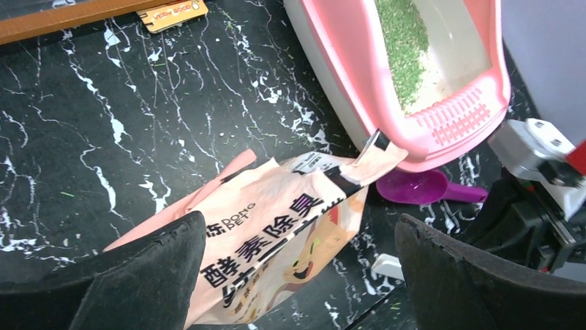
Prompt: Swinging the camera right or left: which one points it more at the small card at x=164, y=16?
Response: left

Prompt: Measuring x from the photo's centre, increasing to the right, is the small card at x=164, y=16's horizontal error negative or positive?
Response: negative

